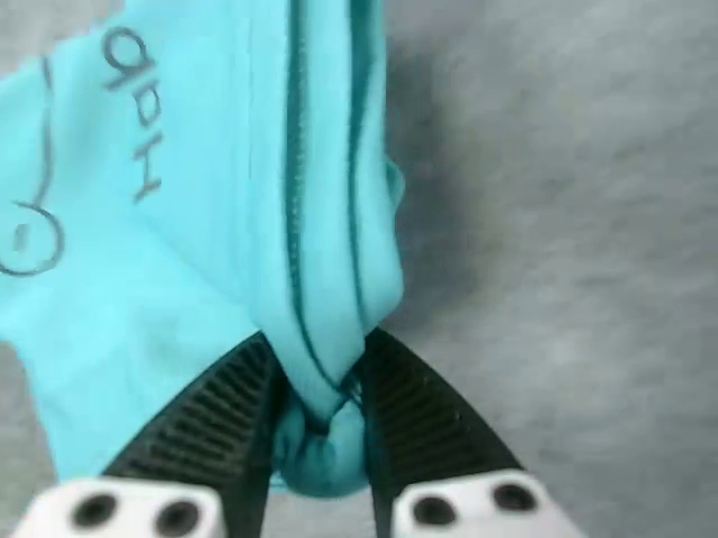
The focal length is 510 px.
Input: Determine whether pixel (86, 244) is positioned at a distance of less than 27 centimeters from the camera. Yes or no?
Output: Yes.
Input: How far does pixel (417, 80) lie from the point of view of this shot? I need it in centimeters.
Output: 16.5 centimeters.
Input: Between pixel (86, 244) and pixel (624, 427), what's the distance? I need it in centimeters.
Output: 19.8 centimeters.
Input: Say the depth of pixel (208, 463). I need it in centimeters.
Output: 8.4 centimeters.
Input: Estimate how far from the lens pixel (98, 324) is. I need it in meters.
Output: 0.173 meters.
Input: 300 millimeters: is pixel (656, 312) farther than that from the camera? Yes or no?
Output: No.
